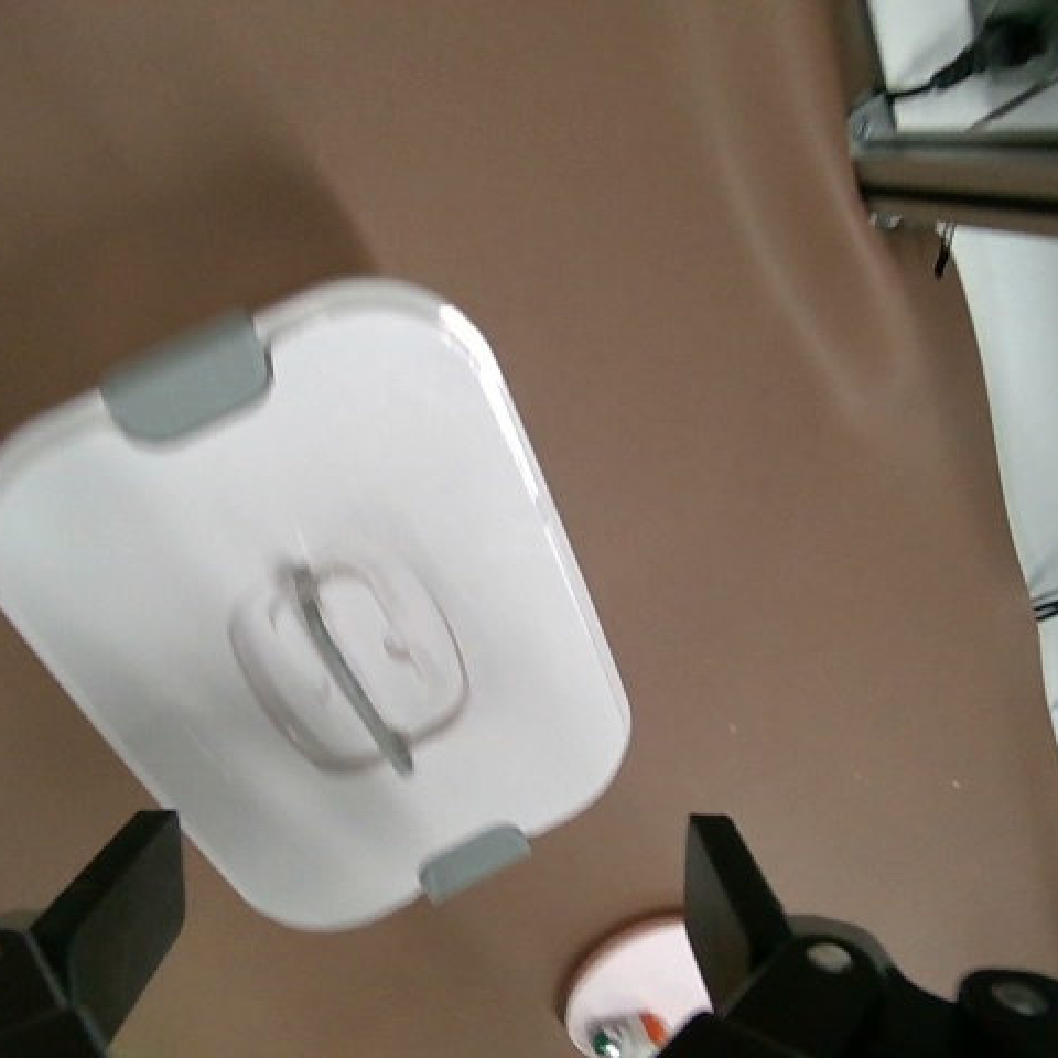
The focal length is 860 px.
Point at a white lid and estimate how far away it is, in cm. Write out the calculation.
Position in the image: (327, 474)
Edge pixels: (102, 732), (548, 492)
Size in the image = sqrt((548 - 102)^2 + (732 - 492)^2) = 506 px
Physical size: about 23.8 cm
Distance from the camera = focal length * physical size / size in the image = 860 * 23.8 / 506 = 40.5 cm
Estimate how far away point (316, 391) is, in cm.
35.5
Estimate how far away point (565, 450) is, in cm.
57.2
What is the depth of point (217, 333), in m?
0.34
